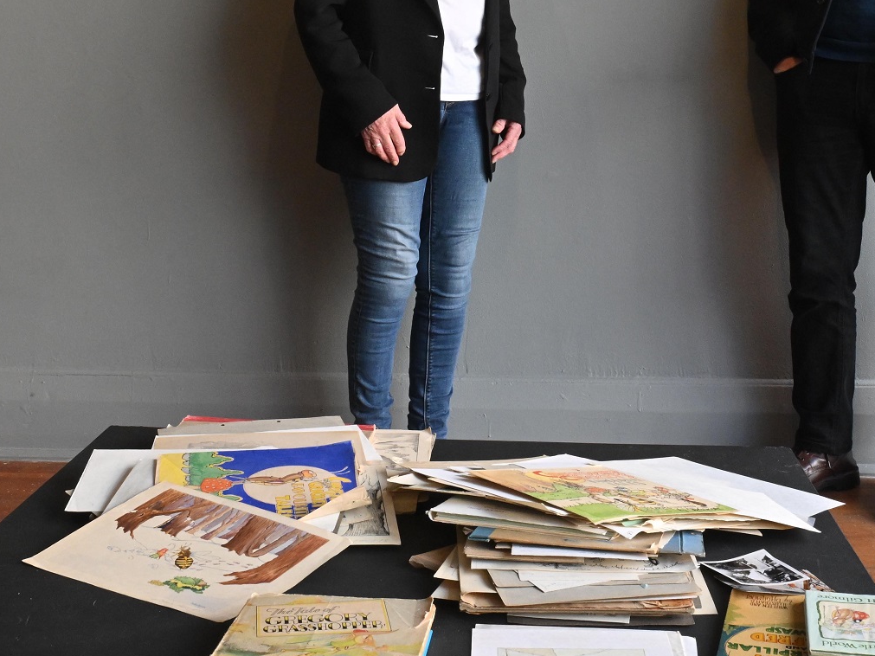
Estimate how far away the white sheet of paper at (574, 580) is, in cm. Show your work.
Edge pixels: (518, 576), (645, 575)
Physical size ≈ 12.2 cm
Apparent size = √((645 − 518)² + (576 − 575)²) = 127 px
Focal length ≈ 1120 px
Distance = focal length × physical size ÷ apparent size = 1120 × 12.2 ÷ 127 = 107.6 cm
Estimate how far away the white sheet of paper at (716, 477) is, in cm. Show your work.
Edge pixels: (606, 464), (841, 502)
Physical size ≈ 29.3 cm
Apparent size = √((841 − 606)² + (502 − 464)²) = 238 px
Distance = focal length × physical size ÷ apparent size = 1120 × 29.3 ÷ 238 = 137.9 cm
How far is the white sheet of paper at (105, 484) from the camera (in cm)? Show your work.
Edge pixels: (66, 511), (158, 451)
Physical size ≈ 13.2 cm
Apparent size = √((158 − 66)² + (511 − 451)²) = 110 px
Distance = focal length × physical size ÷ apparent size = 1120 × 13.2 ÷ 110 = 134.4 cm
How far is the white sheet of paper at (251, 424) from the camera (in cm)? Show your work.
Edge pixels: (167, 427), (344, 423)
Physical size ≈ 24.7 cm
Apparent size = √((344 − 167)² + (427 − 423)²) = 177 px
Distance = focal length × physical size ÷ apparent size = 1120 × 24.7 ÷ 177 = 156.3 cm
